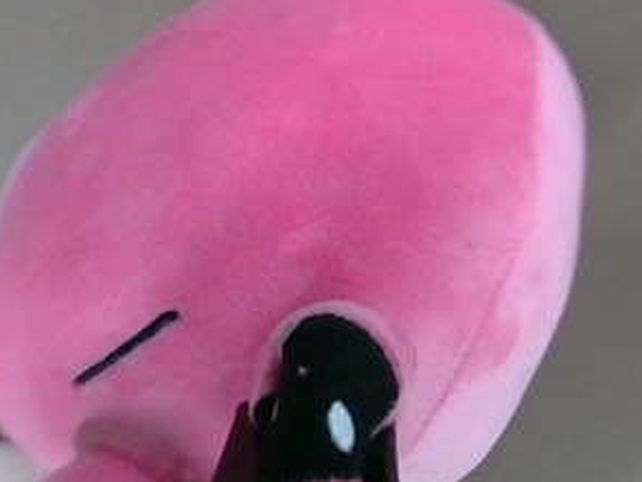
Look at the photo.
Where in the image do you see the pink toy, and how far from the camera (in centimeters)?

(303, 200), 17.4 centimeters

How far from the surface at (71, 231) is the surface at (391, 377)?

about 8.3 centimeters

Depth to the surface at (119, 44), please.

about 35.6 centimeters

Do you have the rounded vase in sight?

nope

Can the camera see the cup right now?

nope

